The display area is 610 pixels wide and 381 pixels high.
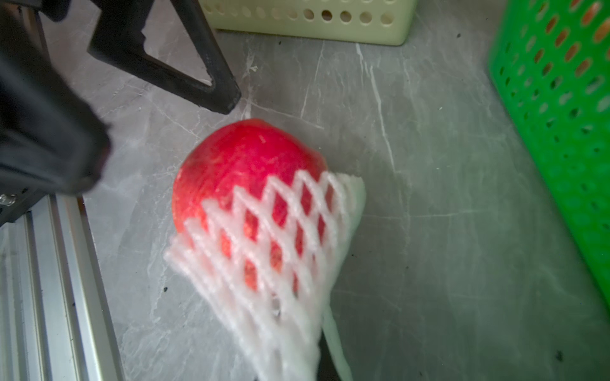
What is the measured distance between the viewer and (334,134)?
157 mm

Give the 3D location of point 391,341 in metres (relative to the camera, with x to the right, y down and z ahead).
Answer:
(0.050, 0.077, 0.114)

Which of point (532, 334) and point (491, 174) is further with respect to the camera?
point (491, 174)

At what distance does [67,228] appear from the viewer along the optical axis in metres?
0.20

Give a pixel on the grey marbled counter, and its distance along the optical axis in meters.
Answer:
[429,198], 0.129 meters

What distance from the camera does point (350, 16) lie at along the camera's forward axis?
0.515ft

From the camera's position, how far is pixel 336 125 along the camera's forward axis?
6.23 inches

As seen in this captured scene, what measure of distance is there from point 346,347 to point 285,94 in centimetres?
16.9

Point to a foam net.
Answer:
(274,250)

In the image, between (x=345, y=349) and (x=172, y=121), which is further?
(x=172, y=121)

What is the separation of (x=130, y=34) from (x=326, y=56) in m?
0.13

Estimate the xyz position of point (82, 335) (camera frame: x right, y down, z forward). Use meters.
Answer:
(-0.165, 0.107, 0.163)

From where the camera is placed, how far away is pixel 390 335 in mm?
115

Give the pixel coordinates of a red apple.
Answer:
[244,158]

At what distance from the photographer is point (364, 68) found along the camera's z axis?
166mm

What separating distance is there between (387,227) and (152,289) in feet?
0.56

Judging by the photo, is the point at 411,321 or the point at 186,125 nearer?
the point at 411,321

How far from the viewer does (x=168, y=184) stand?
180mm

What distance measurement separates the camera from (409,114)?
5.80 inches

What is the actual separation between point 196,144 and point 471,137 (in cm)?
20.4
